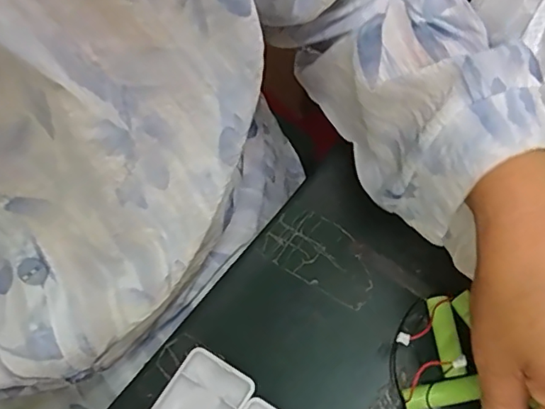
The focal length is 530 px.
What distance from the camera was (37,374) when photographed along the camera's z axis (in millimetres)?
269

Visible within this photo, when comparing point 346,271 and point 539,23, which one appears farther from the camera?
point 346,271

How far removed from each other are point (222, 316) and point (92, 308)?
0.314 feet

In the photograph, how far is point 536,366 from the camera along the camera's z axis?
0.21m

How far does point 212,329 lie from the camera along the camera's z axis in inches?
13.31

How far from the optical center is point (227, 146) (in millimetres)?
248

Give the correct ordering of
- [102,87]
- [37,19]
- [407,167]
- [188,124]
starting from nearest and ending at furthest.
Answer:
[37,19] < [102,87] < [188,124] < [407,167]

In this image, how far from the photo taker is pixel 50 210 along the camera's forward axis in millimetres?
249

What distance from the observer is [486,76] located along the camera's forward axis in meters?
0.26

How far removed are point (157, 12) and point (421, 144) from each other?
0.454 ft

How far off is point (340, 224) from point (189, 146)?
0.14 m

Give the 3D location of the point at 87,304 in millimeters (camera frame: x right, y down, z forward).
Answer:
(-90, 50, 267)

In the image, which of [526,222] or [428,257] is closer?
[526,222]

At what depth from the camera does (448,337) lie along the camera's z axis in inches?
12.27

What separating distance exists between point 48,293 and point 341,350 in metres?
0.17

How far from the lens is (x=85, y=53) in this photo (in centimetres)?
21.5

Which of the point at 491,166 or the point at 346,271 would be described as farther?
the point at 346,271

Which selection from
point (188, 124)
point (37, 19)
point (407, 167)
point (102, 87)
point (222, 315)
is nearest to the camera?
point (37, 19)

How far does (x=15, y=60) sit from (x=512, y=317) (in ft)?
0.70

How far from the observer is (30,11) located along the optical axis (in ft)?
0.64

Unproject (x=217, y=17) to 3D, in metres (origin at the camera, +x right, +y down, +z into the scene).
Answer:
(-0.021, -0.072, 0.219)

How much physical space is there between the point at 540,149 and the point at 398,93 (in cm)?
7.8

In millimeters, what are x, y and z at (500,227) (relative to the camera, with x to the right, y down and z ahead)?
(102, 10, 228)
